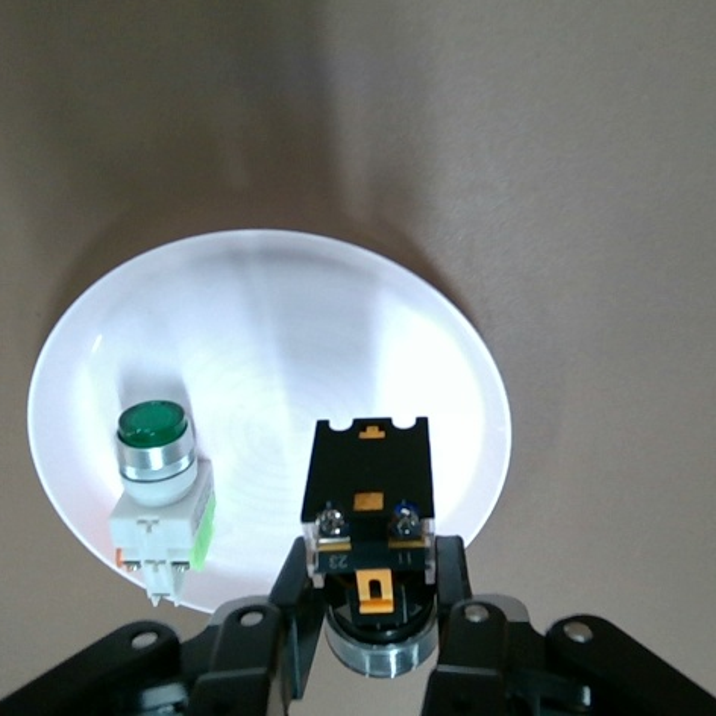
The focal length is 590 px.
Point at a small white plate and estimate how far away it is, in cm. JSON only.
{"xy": [276, 332], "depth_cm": 21.8}
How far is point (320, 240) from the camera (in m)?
0.192
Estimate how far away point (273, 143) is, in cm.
19.2
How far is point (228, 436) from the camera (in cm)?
23.9
